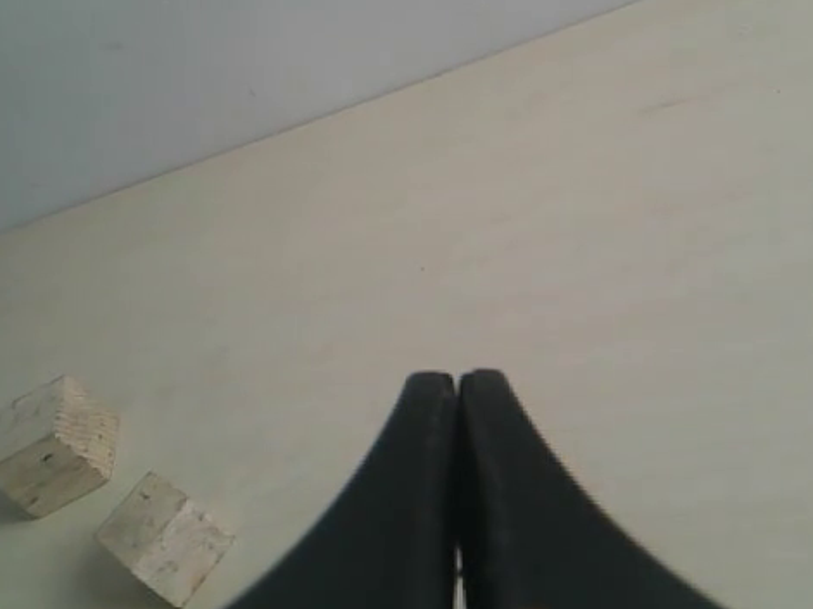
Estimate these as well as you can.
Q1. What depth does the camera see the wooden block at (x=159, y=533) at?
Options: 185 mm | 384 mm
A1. 384 mm

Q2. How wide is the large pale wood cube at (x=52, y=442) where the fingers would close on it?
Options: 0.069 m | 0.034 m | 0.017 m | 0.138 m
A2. 0.069 m

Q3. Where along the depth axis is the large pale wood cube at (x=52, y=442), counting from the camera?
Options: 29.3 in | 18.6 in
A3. 18.6 in

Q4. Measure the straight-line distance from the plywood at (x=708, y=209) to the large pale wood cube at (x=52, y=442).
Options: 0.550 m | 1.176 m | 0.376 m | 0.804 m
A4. 0.376 m

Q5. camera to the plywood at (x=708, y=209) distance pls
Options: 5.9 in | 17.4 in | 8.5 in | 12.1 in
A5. 17.4 in

